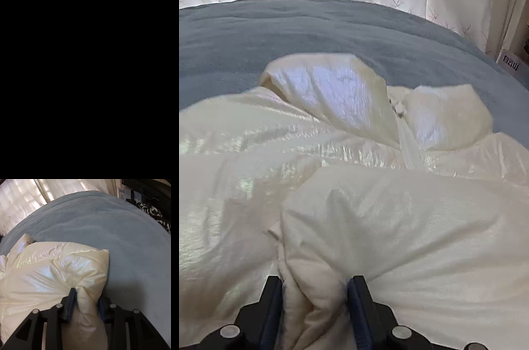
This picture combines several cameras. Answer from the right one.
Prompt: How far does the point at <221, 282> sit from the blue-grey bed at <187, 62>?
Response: 342 millimetres

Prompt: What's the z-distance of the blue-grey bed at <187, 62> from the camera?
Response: 291 millimetres

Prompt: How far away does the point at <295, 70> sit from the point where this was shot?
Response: 184 millimetres

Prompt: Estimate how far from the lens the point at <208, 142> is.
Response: 142 millimetres

